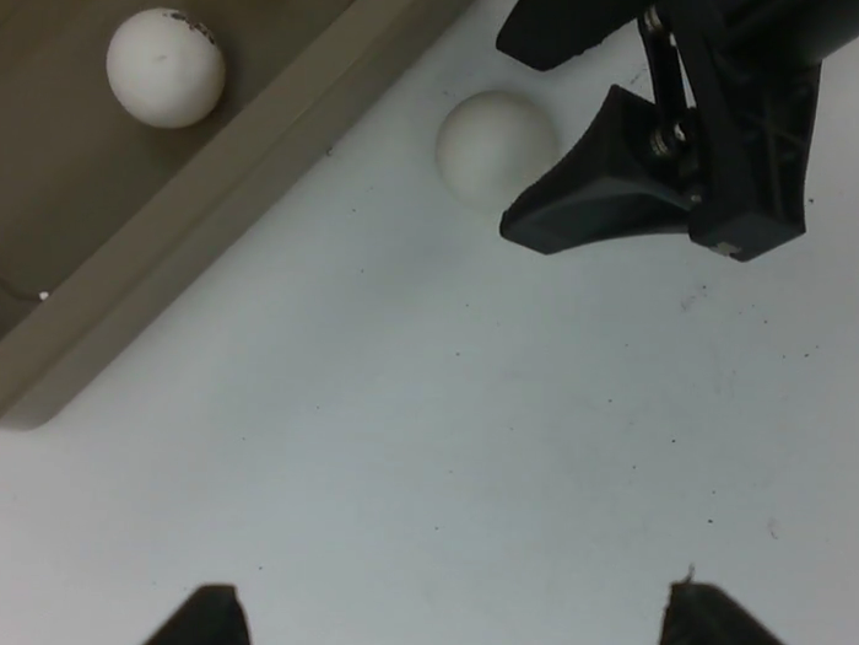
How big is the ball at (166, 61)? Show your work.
Real size ~ 4.0 cm
Edge pixels: (166, 10), (166, 128)
Size in pixels = 128 - 10 = 118 px
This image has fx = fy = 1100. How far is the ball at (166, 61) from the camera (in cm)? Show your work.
Distance = focal length * real size / size in pixels = 1100 * 4.0 / 118 = 37.3 cm
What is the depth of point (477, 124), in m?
0.372
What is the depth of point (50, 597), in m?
0.360
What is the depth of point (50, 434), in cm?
37.8
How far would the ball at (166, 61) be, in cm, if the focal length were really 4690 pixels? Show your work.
Distance = focal length * real size / size in pixels = 4690 * 4.0 / 118 = 159.0 cm
